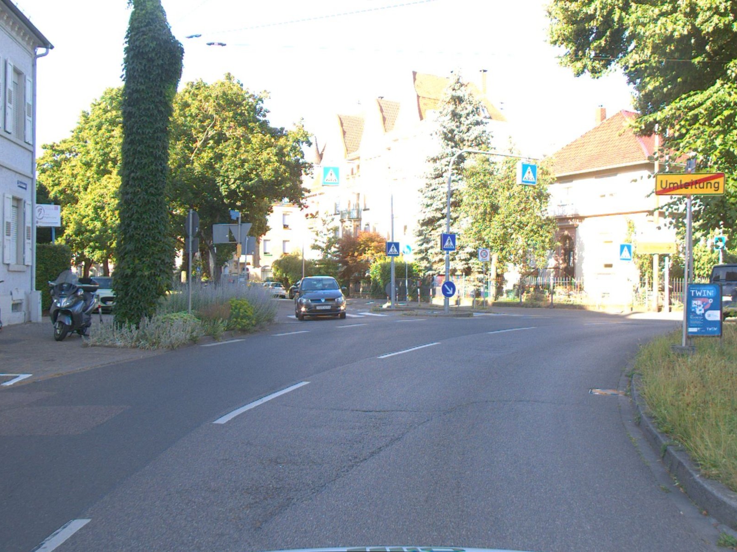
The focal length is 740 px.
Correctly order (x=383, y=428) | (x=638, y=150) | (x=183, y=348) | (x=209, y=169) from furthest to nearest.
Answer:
(x=209, y=169) > (x=638, y=150) > (x=183, y=348) > (x=383, y=428)

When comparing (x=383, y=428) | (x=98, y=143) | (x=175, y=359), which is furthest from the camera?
(x=98, y=143)

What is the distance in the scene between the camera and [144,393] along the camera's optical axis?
29.3 feet

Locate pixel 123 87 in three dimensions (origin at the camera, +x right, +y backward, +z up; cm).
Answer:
(-530, -1603, 389)

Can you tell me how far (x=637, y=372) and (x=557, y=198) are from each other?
3546cm

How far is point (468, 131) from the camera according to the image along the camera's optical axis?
1870 inches

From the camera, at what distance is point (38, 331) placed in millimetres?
18841

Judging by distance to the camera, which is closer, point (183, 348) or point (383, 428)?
point (383, 428)

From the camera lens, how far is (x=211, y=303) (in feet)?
58.0

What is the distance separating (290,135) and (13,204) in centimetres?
1981

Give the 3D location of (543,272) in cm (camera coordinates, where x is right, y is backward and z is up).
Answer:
(1071, -4547, 23)

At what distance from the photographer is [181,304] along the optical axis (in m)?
19.1

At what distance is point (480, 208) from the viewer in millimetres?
39671

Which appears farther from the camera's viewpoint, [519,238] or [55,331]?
[519,238]

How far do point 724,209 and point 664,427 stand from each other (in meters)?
10.2

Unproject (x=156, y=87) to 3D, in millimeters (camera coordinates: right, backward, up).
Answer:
(-4546, -15892, 3863)

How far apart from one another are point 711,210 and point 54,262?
21.9 m

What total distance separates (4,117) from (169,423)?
16781mm

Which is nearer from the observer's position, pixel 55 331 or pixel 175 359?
pixel 175 359

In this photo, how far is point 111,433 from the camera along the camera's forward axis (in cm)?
670

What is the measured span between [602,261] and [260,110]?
2067 centimetres

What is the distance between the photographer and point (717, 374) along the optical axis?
9.01 m

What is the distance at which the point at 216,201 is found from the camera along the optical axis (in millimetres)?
38077
